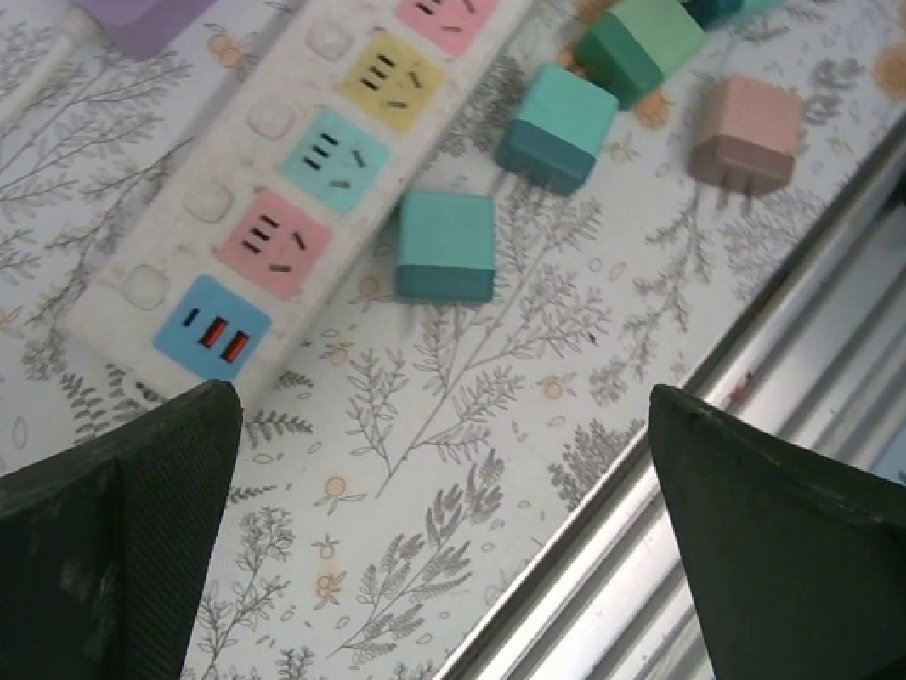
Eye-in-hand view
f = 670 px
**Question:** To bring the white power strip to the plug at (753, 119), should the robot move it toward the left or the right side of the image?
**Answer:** right

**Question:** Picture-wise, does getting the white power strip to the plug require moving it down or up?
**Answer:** up

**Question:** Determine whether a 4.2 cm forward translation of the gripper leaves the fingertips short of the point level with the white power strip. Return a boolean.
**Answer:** true

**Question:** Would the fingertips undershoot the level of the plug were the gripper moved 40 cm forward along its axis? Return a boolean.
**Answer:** false

